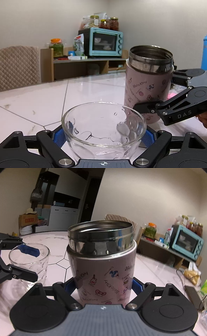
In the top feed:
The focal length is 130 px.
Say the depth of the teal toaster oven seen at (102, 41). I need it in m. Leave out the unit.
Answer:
1.326
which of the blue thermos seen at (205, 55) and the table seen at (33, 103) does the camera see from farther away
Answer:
blue thermos
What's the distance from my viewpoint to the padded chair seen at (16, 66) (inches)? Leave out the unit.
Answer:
36.7
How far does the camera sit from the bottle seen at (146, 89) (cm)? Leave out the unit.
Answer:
19.4
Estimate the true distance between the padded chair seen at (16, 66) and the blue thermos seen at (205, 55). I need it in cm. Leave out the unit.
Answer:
132.1
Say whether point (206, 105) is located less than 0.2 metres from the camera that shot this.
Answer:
yes
